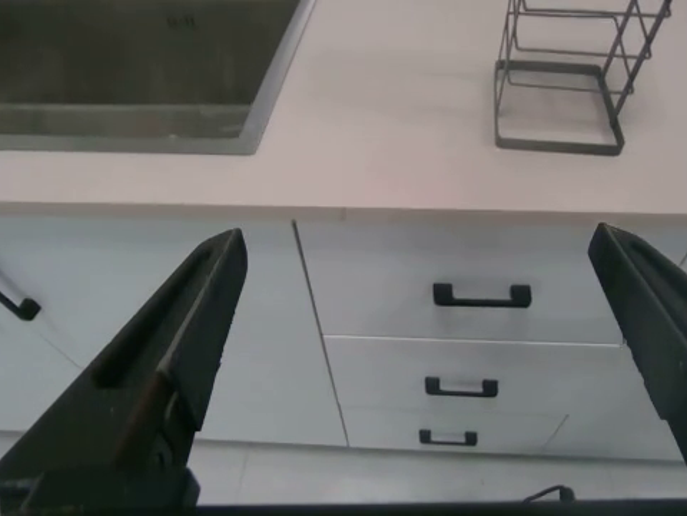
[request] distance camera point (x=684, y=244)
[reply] Around 40.5 cm.
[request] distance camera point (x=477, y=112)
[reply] Around 48.5 cm.
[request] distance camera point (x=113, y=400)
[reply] Around 7.9 cm.
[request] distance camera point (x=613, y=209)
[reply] Around 38.3 cm.
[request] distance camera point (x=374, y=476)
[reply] Around 98.2 cm.
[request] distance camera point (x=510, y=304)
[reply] Around 48.8 cm.
